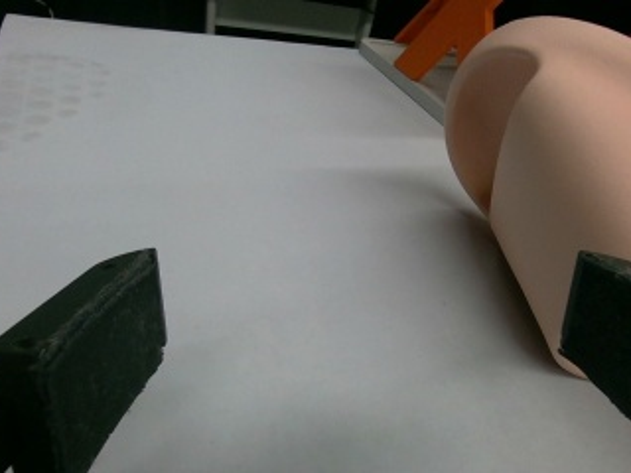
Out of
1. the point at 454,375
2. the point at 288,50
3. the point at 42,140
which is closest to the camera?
the point at 454,375

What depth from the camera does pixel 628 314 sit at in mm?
76

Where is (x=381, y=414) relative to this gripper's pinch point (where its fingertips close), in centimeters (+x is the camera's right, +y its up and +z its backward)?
(0.9, -5.2, -2.7)

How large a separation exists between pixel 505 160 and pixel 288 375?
12.6cm

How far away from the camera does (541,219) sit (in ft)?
0.528

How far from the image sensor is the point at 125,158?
223 mm

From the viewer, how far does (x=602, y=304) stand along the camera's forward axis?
82 mm

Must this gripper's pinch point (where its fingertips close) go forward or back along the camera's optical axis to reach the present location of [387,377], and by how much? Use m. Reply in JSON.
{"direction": "forward", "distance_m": 0.039}

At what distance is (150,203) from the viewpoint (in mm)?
200

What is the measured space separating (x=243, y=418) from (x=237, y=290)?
0.173ft

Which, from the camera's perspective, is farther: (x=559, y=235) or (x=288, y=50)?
(x=288, y=50)

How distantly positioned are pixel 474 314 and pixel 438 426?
60 millimetres

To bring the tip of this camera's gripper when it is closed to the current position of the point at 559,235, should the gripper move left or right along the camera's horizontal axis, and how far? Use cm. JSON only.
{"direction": "right", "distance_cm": 7.5}

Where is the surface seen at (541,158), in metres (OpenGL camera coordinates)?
(0.087, 0.030, -0.163)

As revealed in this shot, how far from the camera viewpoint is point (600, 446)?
145mm

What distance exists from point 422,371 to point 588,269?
3.34 inches

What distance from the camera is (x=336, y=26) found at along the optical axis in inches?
84.74

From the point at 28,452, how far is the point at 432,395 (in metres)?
0.123

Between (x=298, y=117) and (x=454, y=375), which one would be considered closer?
(x=454, y=375)

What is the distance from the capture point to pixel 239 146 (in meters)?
0.256

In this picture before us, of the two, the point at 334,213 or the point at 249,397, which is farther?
the point at 334,213

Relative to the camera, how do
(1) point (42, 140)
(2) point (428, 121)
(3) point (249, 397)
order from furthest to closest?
(2) point (428, 121)
(1) point (42, 140)
(3) point (249, 397)

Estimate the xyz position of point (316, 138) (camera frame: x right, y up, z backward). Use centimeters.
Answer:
(0.1, 6.5, -28.4)

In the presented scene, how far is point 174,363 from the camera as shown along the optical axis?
14.0cm

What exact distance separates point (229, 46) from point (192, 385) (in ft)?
1.141

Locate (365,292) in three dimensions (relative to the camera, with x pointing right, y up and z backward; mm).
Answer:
(22, -24, -182)

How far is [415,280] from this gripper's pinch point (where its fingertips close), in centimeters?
8.9
